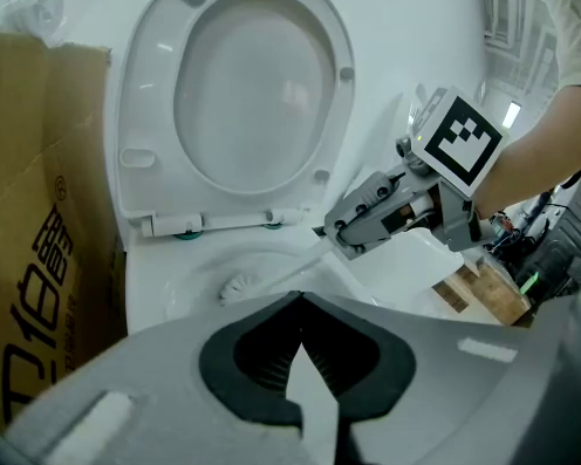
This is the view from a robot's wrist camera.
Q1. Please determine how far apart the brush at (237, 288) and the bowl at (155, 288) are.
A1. 17.5 cm.

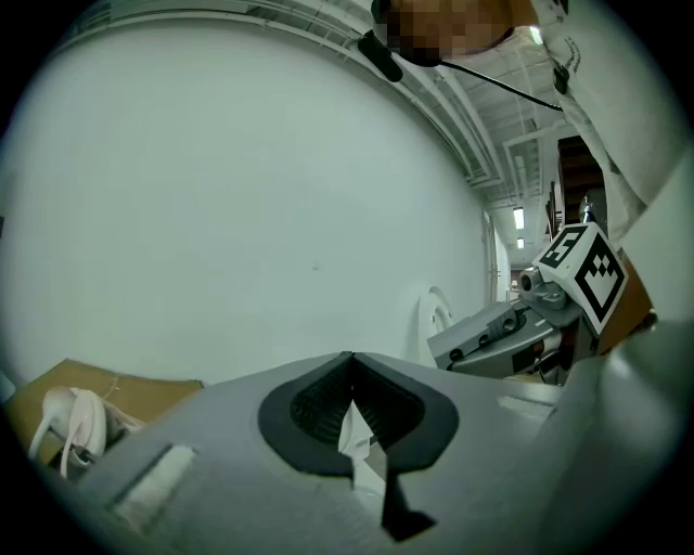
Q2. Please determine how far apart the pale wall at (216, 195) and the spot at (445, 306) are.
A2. 122.6 cm.

